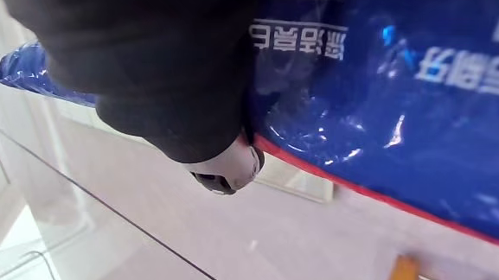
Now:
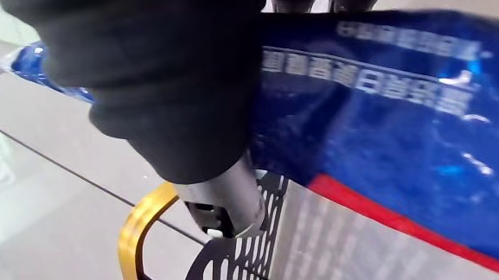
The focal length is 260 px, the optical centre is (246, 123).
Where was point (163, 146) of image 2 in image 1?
on the gripper
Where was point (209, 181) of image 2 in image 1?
on the gripper
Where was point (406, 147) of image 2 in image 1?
moved
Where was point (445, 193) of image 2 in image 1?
moved
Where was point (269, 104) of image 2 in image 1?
moved
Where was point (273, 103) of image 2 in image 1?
moved
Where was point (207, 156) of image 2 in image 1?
on the gripper
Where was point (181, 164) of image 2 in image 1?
on the gripper
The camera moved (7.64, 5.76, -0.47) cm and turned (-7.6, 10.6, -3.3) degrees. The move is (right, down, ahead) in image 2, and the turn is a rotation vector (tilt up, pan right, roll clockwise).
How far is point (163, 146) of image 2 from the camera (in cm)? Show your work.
Match in image 1: it moves with the camera, so can't triangulate
Depth by eye ≈ 6.7 cm
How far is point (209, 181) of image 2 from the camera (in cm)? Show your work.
Match in image 1: it moves with the camera, so can't triangulate
Depth by eye ≈ 7.6 cm
